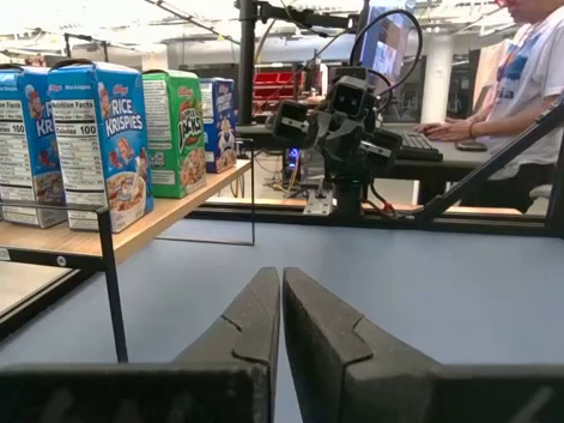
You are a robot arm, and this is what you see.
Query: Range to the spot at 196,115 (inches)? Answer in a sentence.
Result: The spot at 196,115 sits 16.4 in from the camera.
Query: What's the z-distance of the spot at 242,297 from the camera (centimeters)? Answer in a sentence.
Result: In camera coordinates, the spot at 242,297 has a depth of 8.4 cm.
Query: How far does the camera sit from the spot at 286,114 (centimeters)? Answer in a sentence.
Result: In camera coordinates, the spot at 286,114 has a depth of 60.0 cm.
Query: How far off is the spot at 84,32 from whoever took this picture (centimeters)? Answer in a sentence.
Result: The camera sees the spot at 84,32 at a depth of 462.8 cm.
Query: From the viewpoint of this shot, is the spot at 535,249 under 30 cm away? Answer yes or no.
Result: No.
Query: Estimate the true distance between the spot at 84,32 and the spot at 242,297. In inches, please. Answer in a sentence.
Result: distance from the spot at 84,32 to the spot at 242,297 is roughly 222.0 in
